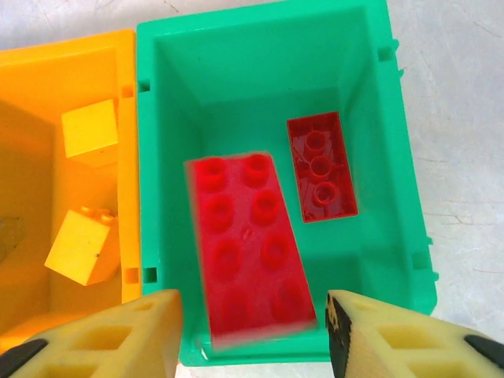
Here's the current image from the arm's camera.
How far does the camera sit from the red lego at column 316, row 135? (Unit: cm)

Maybe 18.9 cm.

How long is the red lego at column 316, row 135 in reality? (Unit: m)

About 0.063 m.

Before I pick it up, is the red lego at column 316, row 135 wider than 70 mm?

no

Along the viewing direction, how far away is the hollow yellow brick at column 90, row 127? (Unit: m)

The hollow yellow brick at column 90, row 127 sits about 0.202 m away.

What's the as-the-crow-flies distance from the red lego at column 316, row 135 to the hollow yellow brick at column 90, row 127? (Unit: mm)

I'd say 146 mm.

